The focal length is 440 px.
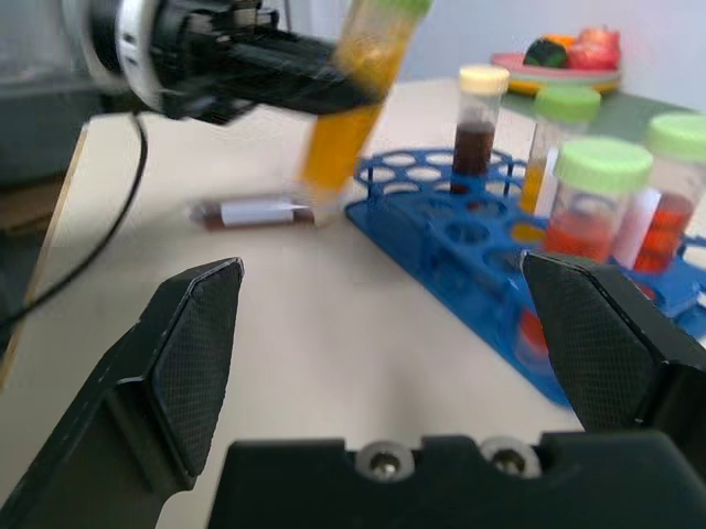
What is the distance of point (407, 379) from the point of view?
218mm

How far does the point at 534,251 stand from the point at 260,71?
0.15m

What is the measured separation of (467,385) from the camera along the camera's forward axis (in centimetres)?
21.5

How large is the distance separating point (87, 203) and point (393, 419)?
1.136ft

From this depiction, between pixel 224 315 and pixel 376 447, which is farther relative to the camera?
pixel 224 315

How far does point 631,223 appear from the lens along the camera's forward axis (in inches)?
8.46

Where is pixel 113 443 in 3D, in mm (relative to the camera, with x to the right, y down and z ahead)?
(-32, 24, 58)

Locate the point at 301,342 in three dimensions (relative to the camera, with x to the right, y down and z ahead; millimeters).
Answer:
(-26, 43, 241)

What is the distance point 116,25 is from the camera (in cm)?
19.5

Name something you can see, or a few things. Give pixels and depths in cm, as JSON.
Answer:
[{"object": "white label", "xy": [257, 211], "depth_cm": 33.5}]

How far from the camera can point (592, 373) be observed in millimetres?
76

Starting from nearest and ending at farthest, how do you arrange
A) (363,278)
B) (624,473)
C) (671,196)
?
1. (624,473)
2. (671,196)
3. (363,278)

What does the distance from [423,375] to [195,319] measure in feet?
0.54

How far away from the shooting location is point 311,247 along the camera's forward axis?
323 millimetres

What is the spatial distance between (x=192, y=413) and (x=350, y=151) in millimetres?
163

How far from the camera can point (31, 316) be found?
26.5 cm

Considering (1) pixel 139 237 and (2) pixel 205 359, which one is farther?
(1) pixel 139 237

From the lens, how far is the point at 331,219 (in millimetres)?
356
